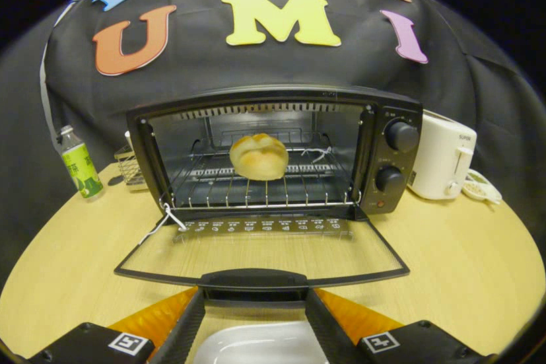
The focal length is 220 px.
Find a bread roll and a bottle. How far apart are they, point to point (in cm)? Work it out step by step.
Bread roll: at (258, 151), depth ≈ 21.7 cm
Bottle: at (84, 171), depth ≈ 33.8 cm
Difference in the image plane ≈ 36.0 cm
Depth difference = 33.8 − 21.7 = 12.1 cm
Distance = √(difference in the image plane² + depth difference²) = √(36.0² + 12.1²) = 38.0 cm
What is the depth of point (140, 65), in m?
0.420
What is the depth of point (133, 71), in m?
0.427
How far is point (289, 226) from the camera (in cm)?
27.3
